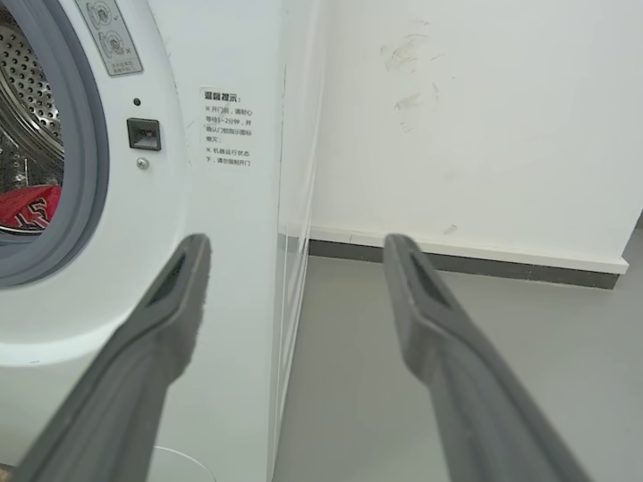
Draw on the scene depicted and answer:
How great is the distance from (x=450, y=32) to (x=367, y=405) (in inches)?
25.81

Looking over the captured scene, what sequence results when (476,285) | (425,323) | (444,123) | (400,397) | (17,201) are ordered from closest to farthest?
1. (425,323)
2. (17,201)
3. (400,397)
4. (444,123)
5. (476,285)

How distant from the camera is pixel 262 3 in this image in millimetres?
236

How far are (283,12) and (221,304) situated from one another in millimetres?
220

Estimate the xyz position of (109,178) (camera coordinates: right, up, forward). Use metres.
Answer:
(-0.162, 0.048, 0.326)

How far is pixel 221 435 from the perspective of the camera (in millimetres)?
453

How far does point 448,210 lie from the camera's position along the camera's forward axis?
96.6 centimetres

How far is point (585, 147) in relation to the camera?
871 mm

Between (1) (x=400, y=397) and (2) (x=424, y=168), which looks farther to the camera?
(2) (x=424, y=168)

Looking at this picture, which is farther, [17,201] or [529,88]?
[529,88]

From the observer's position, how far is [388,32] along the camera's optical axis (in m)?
0.797

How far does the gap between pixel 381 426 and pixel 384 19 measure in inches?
27.03

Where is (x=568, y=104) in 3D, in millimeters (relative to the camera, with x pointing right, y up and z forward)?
(456, 254, 833)

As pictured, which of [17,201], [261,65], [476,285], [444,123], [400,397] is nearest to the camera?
[261,65]

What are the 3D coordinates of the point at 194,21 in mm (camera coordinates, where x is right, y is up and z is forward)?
(-72, 125, 243)

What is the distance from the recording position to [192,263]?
0.321 feet

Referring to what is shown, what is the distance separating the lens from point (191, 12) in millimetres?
240

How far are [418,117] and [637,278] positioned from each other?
675 millimetres

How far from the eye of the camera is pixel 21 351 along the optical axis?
0.426 meters

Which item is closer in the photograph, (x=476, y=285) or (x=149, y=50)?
(x=149, y=50)

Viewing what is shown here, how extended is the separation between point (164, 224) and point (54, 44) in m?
0.144

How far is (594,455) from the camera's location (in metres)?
0.671

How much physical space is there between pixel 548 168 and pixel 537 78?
0.183 m
